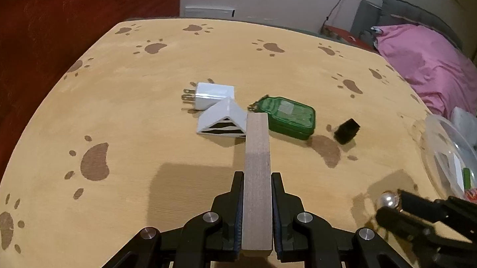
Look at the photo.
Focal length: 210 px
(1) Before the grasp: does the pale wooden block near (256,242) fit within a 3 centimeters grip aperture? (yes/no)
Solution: Yes
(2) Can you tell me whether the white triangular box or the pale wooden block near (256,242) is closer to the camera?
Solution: pale wooden block
